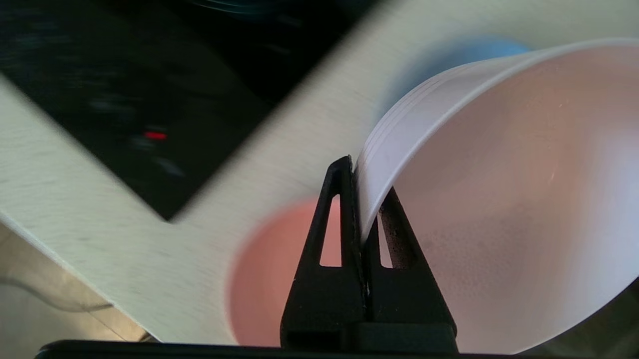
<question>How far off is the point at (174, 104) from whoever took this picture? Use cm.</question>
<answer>30.2</answer>
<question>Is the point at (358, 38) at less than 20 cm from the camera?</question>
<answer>nope</answer>
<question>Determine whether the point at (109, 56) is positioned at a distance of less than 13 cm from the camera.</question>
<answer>nope</answer>
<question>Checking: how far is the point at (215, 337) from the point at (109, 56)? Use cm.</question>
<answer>29.1</answer>
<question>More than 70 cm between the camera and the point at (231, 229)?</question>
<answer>nope</answer>
